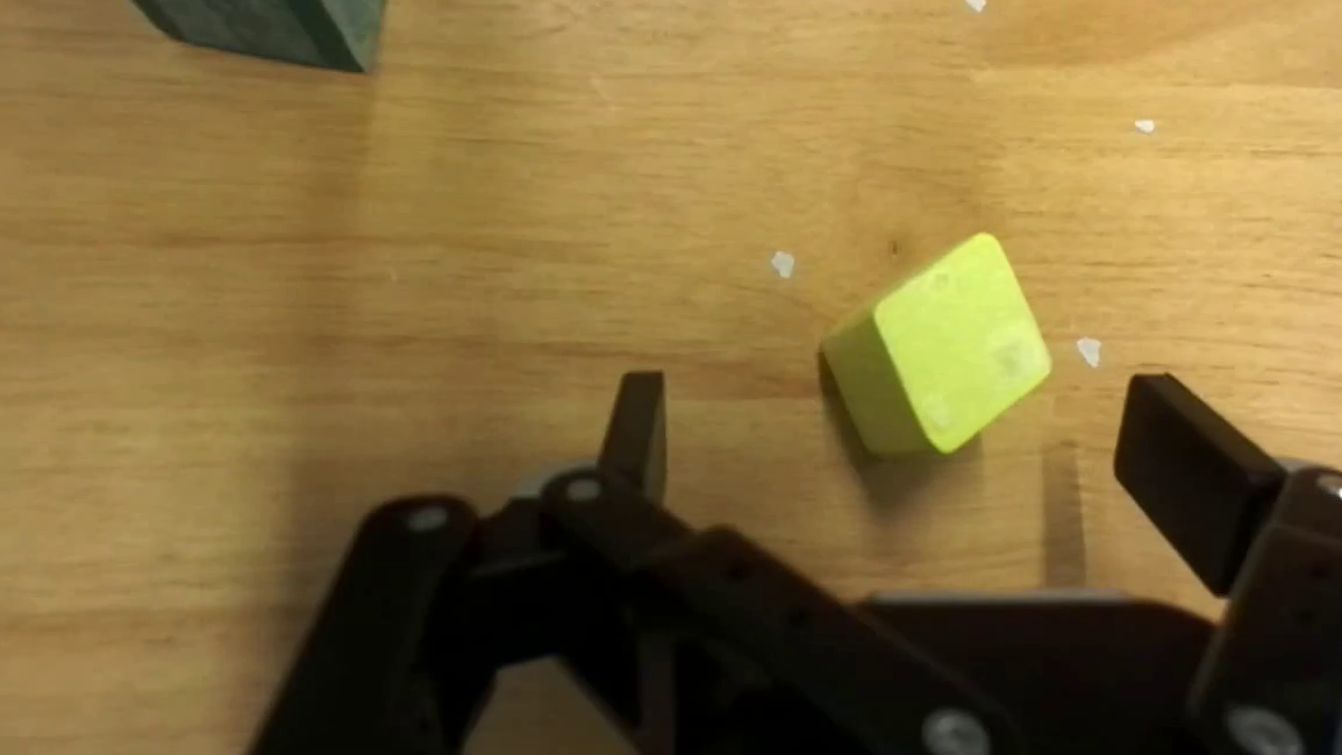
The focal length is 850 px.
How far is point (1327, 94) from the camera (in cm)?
20.3
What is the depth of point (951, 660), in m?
0.09
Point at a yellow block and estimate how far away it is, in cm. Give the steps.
Location: (959, 341)
Edge pixels: (849, 418), (1027, 301)
Size in pixels = √((1027 - 849)² + (418 - 301)²) = 213 px
True size ≈ 4.0 cm
Depth = focal length · true size / size in pixels = 850 · 4.0 / 213 = 16.0 cm
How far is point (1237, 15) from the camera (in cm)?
20.3
